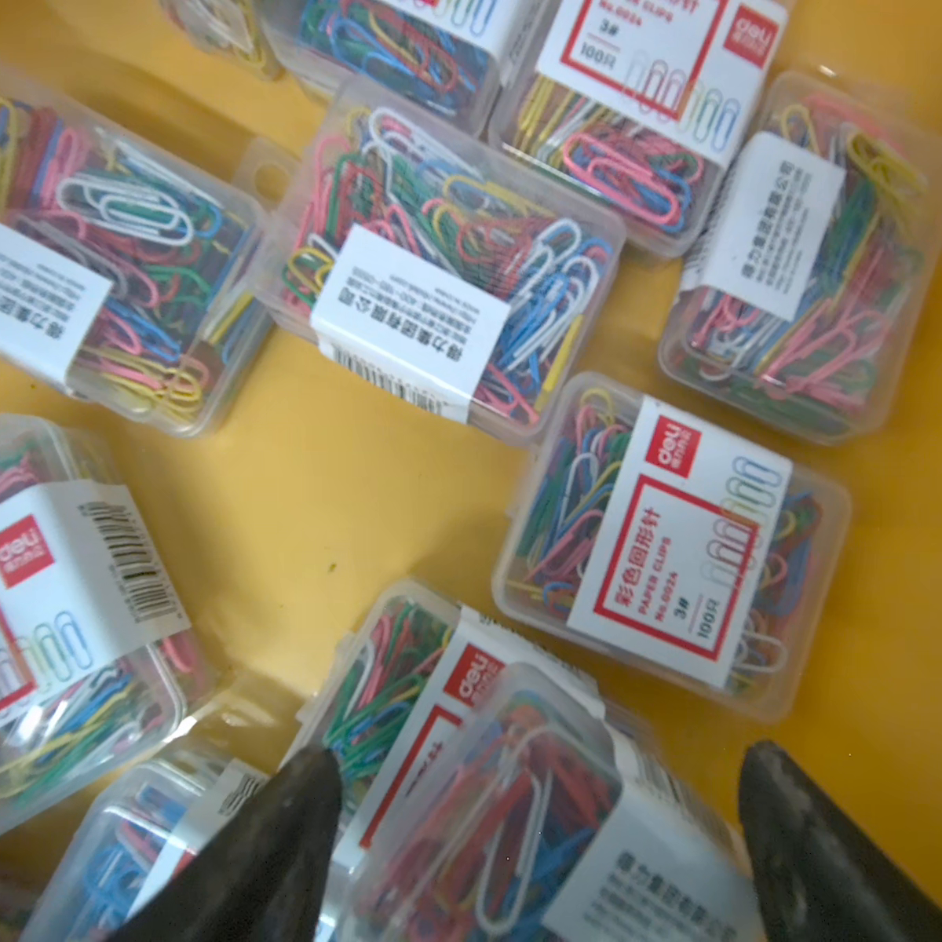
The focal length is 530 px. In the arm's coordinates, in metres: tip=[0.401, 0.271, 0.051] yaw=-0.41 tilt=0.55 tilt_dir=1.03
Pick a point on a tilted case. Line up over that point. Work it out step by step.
Tilted case: at (535, 825)
Where the gripper would land: (540, 770)
Offset right in the image ≈ -0.002 m
Offset up in the image ≈ -0.002 m
Image right, in the arm's axes = (cos(yaw), sin(yaw)) = (cos(-0.41), sin(-0.41)) = (0.917, -0.399)
Image up, in the arm's axes = (-sin(yaw), cos(yaw)) = (0.399, 0.917)
Move = offset right * image right + offset up * image up = -0.002 * (0.917, -0.399) + (-0.002) * (0.399, 0.917) = (-0.003, -0.001) m
Target = tip + move = (0.401, 0.271) + (-0.003, -0.001) = (0.398, 0.270) m
Distance to move = sqrt((-0.003)^2 + (-0.001)^2) = 0.003 m
Lined up to begin with (within 0.02 m)? 0.003 < 0.02, so yes
